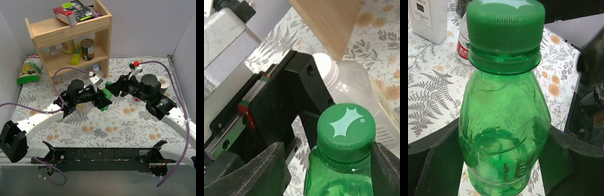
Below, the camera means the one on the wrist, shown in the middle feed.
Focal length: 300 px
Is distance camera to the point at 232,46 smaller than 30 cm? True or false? true
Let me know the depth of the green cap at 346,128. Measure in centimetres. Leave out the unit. 14.3
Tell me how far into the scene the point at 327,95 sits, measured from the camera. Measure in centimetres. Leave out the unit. 22.1
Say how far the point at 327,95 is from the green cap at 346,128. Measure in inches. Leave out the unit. 3.1
